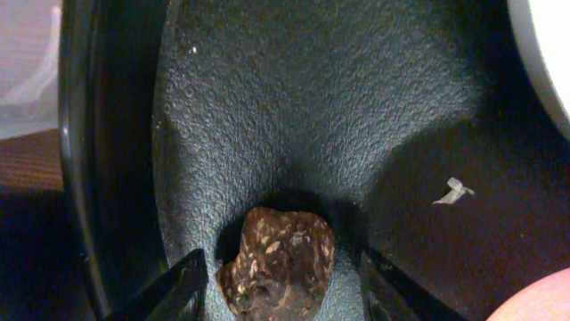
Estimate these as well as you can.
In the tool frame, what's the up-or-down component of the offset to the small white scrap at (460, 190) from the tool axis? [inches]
0.9 in up

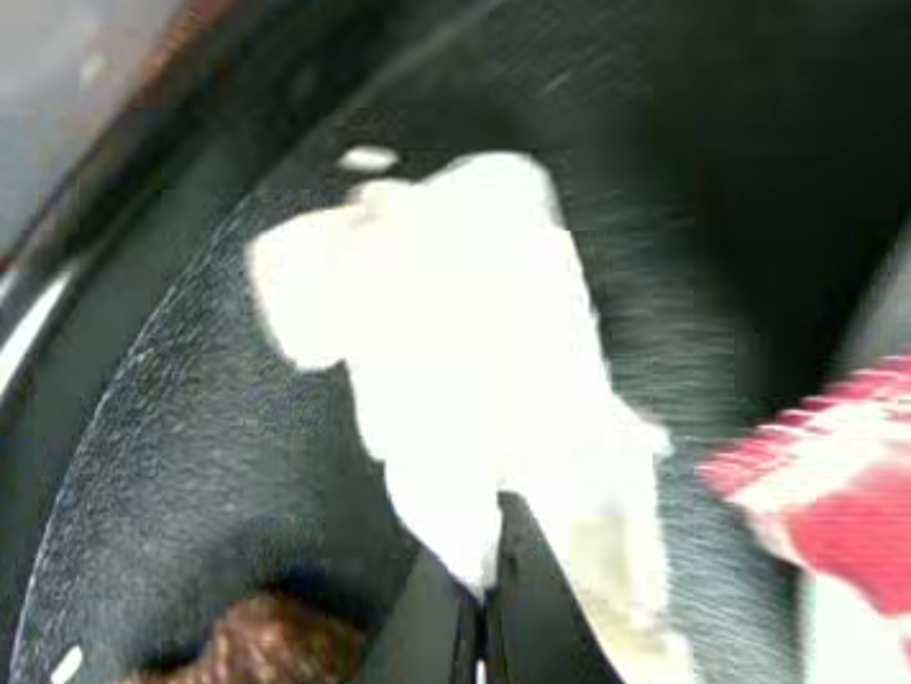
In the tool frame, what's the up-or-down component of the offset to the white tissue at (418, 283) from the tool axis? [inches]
0.6 in up

